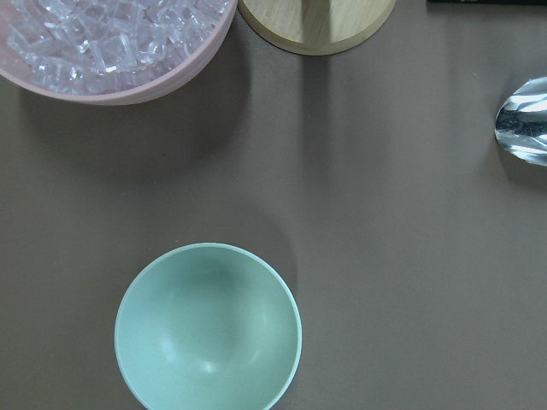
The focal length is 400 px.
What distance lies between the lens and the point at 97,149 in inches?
13.60

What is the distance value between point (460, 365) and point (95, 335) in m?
0.32

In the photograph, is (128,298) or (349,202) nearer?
(128,298)

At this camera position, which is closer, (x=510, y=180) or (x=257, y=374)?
(x=257, y=374)

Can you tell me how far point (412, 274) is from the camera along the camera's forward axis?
34.2 cm

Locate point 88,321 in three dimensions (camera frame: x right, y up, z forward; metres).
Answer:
(-0.161, -0.102, 0.341)

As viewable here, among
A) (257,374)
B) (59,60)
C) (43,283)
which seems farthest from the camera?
(43,283)

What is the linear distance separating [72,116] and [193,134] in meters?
0.11

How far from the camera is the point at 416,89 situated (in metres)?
0.35

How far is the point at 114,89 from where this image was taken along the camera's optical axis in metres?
0.28

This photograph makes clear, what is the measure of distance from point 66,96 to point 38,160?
0.12 meters

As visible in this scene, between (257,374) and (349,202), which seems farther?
(349,202)

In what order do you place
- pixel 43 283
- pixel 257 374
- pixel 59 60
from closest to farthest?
pixel 59 60 → pixel 257 374 → pixel 43 283

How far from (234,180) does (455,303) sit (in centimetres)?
21.9

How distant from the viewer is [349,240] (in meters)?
0.34

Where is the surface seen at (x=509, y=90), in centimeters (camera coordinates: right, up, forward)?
(20.7, 10.0, 34.7)

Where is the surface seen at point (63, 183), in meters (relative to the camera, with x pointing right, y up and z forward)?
(-0.184, 0.018, 0.344)

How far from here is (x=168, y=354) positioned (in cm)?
32.8

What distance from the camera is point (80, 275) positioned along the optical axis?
1.123ft

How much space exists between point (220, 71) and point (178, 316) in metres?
0.22

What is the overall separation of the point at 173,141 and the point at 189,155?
0.063ft

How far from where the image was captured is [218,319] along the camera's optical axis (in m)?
0.34

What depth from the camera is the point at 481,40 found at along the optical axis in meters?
0.35
